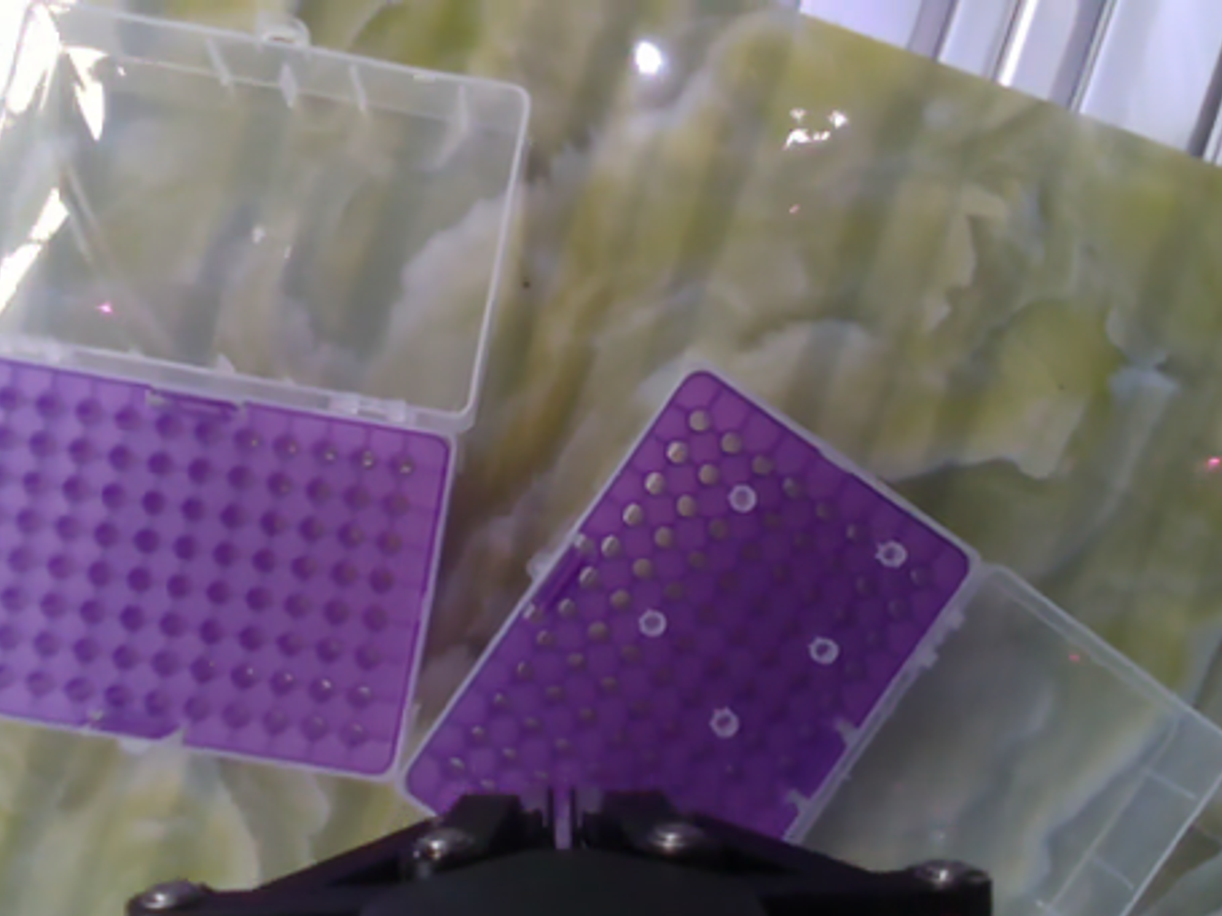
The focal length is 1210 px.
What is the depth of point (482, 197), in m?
0.321
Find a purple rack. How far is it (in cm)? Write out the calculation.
Location: (165, 546)
Edges: (133, 737), (191, 398)
Size in pixels = sqrt((191 - 133)^2 + (737 - 398)^2) = 344 px
Real size: about 7.8 cm
Depth = focal length * real size / size in pixels = 1210 * 7.8 / 344 = 27.4 cm
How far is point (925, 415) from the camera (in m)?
0.324
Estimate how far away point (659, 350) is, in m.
0.322
